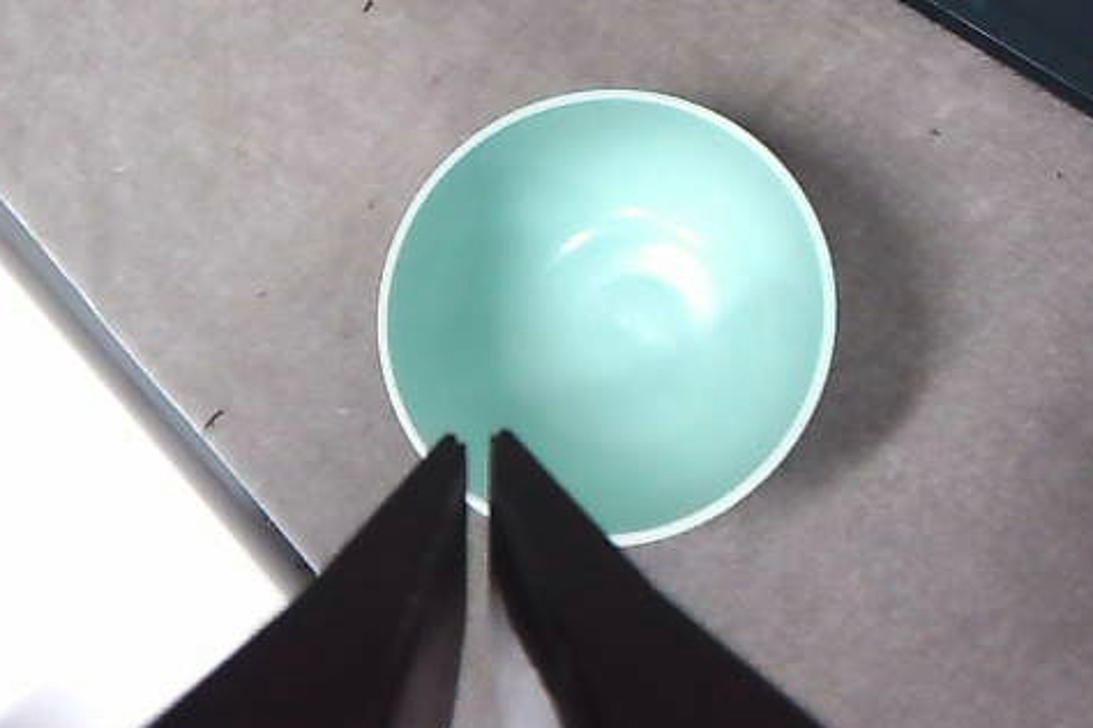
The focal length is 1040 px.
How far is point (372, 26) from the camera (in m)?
0.38
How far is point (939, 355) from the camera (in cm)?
29.0
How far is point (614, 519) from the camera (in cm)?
23.8
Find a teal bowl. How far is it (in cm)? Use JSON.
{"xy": [605, 316], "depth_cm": 31.4}
